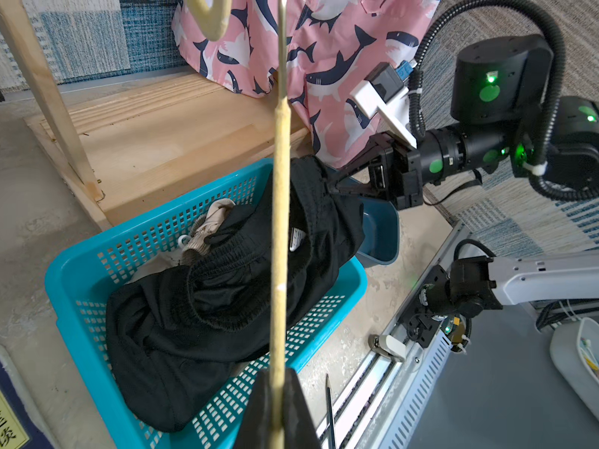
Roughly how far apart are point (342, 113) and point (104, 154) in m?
0.42

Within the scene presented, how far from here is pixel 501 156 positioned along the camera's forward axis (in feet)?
1.03

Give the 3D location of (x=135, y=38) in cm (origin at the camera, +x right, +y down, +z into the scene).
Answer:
(-33.3, -35.3, 47.4)

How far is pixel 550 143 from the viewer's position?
27.0 cm

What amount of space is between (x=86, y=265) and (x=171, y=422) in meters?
0.18

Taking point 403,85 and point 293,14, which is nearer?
point 403,85

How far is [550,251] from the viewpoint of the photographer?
0.62 meters

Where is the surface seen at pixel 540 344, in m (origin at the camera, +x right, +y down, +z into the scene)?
(0.568, 0.266, 0.655)

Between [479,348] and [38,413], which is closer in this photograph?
[38,413]

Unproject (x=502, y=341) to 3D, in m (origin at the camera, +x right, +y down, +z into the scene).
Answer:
(0.450, 0.244, 0.608)

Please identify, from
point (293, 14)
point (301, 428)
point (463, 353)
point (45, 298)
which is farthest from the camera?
point (463, 353)

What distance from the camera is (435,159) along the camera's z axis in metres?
0.31

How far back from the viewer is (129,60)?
49.1 centimetres

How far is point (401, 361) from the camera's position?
476 mm

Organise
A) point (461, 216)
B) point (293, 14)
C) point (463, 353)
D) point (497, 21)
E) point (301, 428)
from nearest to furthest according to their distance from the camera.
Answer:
point (301, 428) < point (293, 14) < point (497, 21) < point (463, 353) < point (461, 216)

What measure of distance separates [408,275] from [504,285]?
17.0cm

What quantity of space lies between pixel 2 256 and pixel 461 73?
58.5cm

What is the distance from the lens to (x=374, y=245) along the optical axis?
53.6cm

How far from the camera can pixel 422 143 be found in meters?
0.31

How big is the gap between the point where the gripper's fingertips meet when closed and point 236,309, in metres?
0.23

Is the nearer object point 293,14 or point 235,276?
point 235,276

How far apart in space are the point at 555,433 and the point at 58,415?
863mm

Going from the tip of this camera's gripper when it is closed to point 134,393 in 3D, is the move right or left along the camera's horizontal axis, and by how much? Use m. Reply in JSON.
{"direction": "left", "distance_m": 0.162}

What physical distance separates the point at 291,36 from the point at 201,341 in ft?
1.58

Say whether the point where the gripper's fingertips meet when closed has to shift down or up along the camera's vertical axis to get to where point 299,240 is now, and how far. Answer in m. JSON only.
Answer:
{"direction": "up", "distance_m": 0.028}

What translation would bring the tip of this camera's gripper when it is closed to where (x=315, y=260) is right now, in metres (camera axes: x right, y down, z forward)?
(0.027, -0.002, 0.254)

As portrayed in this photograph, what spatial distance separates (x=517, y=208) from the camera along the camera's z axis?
0.61m
